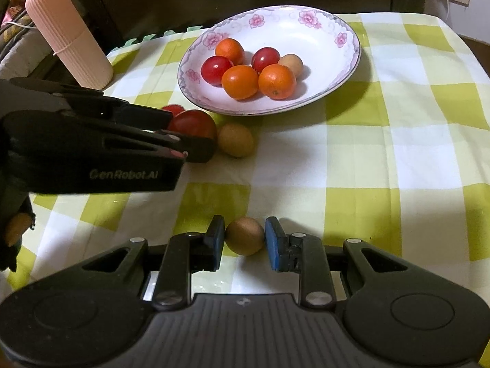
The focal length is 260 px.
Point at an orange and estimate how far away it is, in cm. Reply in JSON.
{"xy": [240, 80], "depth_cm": 21.1}
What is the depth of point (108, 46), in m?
0.414
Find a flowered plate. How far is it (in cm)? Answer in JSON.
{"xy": [325, 43], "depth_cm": 23.7}
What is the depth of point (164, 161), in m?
0.113
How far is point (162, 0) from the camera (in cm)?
31.8
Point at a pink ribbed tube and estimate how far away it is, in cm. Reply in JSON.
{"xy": [49, 7], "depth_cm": 19.6}
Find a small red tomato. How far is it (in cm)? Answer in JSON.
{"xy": [215, 66], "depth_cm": 23.0}
